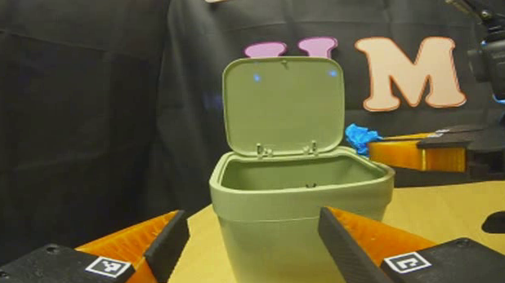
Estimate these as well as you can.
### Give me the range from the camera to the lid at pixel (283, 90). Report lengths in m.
0.404m

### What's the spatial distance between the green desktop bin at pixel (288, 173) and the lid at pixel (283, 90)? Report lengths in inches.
6.5in

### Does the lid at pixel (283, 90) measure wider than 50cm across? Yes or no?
No

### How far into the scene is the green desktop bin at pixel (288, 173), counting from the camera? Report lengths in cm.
43.7cm

